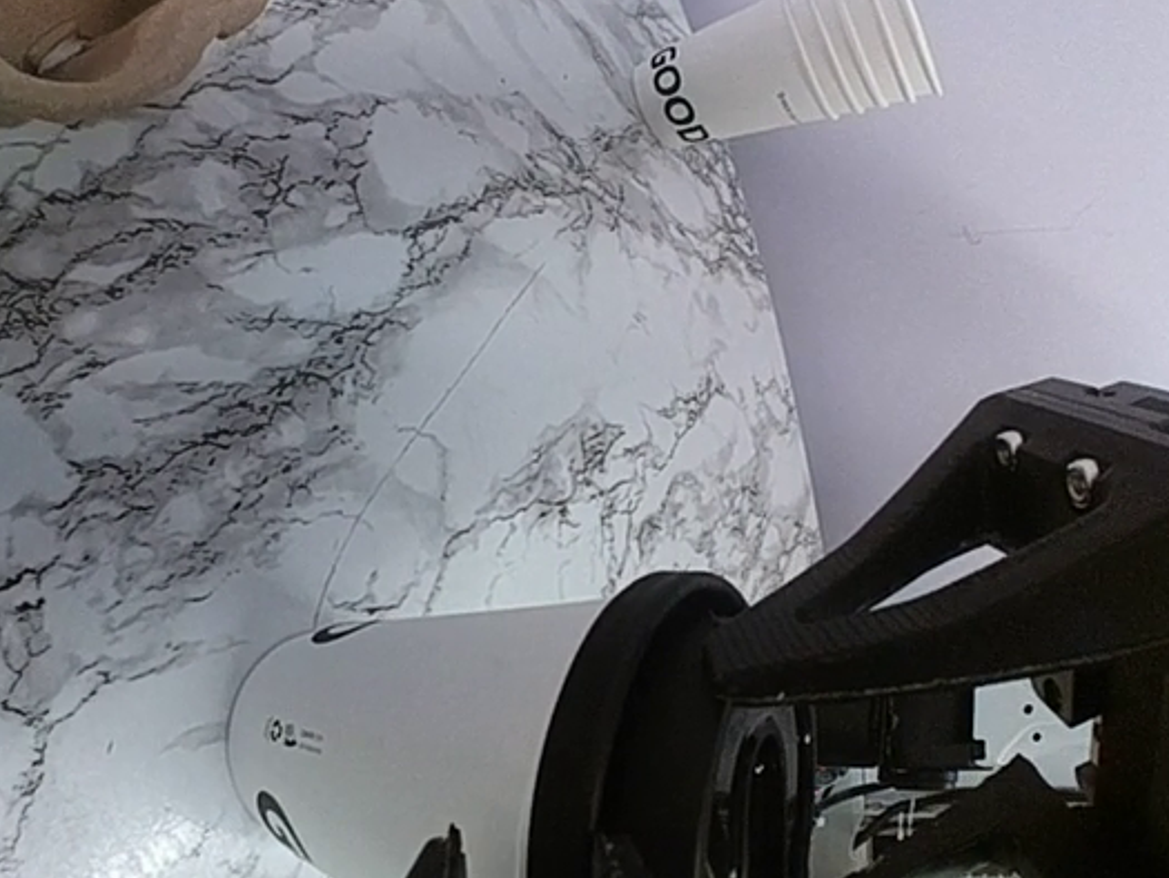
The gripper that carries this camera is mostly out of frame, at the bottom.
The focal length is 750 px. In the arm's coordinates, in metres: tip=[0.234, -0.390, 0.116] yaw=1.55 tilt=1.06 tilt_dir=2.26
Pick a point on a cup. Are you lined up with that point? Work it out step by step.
Cup: at (831, 50)
Where the gripper would land, going straight down: (529, 869)
Gap right in the image ≈ 0.258 m
Gap up in the image ≈ 0.323 m
Image right, in the arm's axes = (cos(yaw), sin(yaw)) = (cos(1.55), sin(1.55)) = (0.021, 1.000)
Image up, in the arm's axes = (-sin(yaw), cos(yaw)) = (-1.000, 0.021)
Move = gap right × image right + gap up × image up = 0.258 × (0.021, 1.000) + 0.323 × (-1.000, 0.021) = (-0.318, 0.265) m
Target = tip + move = (0.234, -0.390) + (-0.318, 0.265) = (-0.084, -0.125) m
Length of the move = √((-0.318)² + 0.265²) = 0.414 m
Lined up (within 0.02 m)? 0.414 ≥ 0.02, so no
